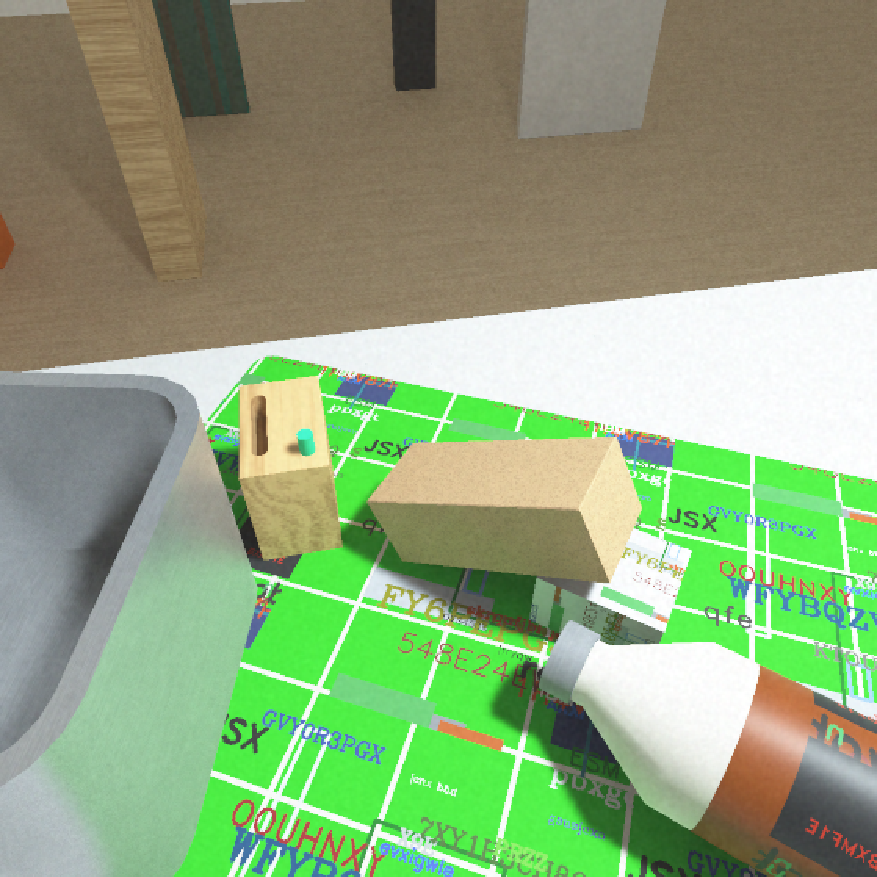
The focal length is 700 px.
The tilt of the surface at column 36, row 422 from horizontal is 90°.
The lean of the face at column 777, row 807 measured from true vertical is 44°.
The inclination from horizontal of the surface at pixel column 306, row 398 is 0°.
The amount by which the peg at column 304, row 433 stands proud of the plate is 0.01m.
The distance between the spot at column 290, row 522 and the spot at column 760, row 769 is 0.22m.
